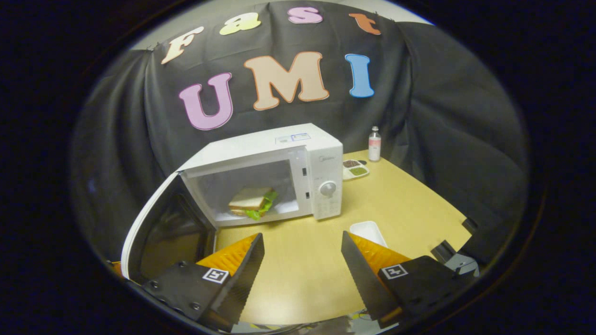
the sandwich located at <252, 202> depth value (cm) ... 40.5
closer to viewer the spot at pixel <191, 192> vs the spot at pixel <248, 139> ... spot at pixel <191, 192>
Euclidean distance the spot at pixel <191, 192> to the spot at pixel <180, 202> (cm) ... 5.6
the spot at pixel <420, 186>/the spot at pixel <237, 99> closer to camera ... spot at pixel <420, 186>
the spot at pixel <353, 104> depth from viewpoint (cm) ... 69.0
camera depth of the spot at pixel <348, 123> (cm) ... 74.1
